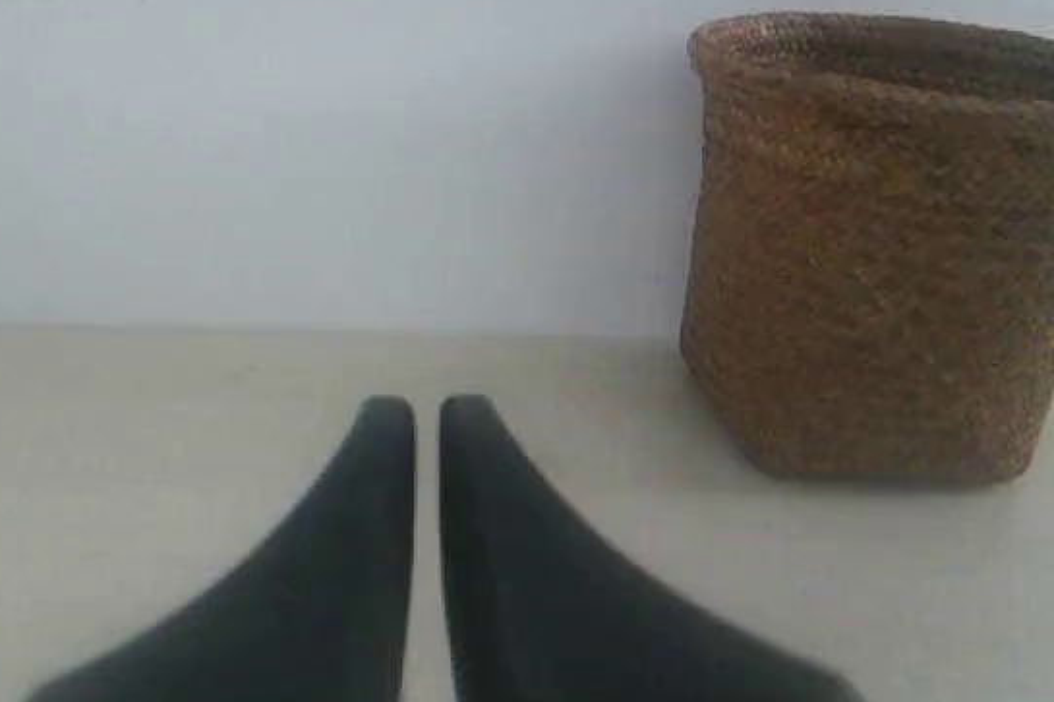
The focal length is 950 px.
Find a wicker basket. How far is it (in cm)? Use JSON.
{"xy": [873, 246], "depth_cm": 47.6}
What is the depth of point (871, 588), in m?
0.46
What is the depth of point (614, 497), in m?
0.52
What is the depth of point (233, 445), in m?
0.56
